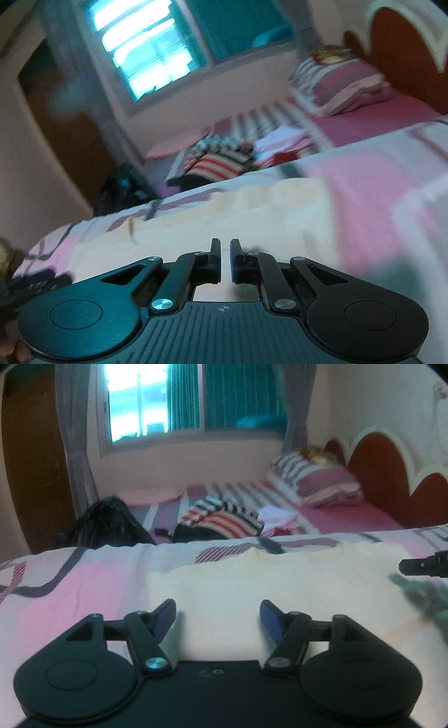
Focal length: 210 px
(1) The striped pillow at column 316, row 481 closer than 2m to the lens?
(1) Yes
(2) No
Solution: 1
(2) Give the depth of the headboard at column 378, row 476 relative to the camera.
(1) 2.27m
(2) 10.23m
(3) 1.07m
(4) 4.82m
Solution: 3
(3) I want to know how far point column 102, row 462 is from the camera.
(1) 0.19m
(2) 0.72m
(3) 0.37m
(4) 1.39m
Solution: 4
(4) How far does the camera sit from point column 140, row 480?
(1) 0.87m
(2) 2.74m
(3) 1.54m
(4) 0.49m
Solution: 3
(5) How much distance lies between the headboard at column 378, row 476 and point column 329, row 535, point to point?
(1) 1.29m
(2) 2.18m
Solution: 1
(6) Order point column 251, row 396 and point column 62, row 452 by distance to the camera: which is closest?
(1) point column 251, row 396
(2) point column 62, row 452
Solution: 2
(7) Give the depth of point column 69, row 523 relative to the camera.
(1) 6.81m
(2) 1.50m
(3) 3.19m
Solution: 2
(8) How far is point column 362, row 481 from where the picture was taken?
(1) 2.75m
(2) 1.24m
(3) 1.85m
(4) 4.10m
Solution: 2
